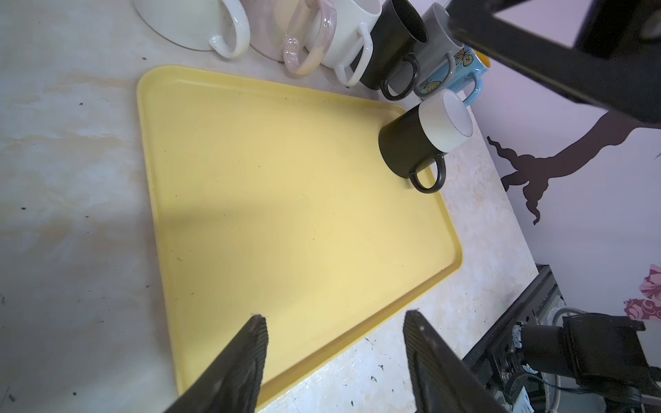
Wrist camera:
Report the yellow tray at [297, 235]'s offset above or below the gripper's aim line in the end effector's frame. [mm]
down 49 millimetres
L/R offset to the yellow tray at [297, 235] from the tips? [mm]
left 35 millimetres
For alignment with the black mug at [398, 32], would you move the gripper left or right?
right
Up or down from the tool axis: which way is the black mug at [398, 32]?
up
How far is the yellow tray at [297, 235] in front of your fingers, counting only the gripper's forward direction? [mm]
131 millimetres
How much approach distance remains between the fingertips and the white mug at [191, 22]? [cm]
19.8 centimetres
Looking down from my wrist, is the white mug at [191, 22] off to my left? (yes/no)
yes
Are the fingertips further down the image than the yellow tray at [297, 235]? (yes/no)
yes
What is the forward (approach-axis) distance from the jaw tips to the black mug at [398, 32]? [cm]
31.4 centimetres
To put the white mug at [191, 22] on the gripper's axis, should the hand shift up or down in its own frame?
up
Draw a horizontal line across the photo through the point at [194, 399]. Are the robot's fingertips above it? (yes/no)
yes
